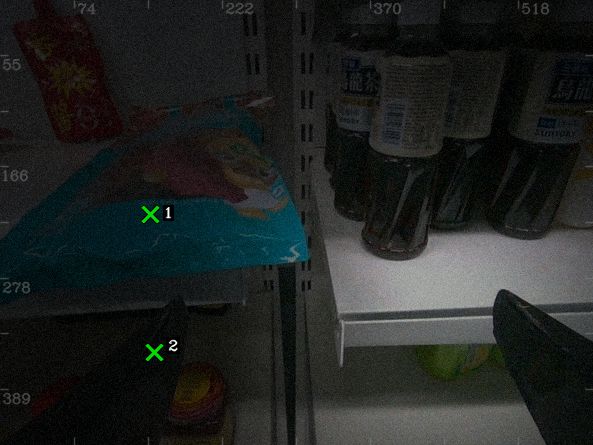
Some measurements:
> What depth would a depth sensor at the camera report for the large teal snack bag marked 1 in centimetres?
24.0 cm
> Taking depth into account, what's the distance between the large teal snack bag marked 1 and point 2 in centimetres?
17.9 cm
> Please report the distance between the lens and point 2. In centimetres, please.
7.9 cm
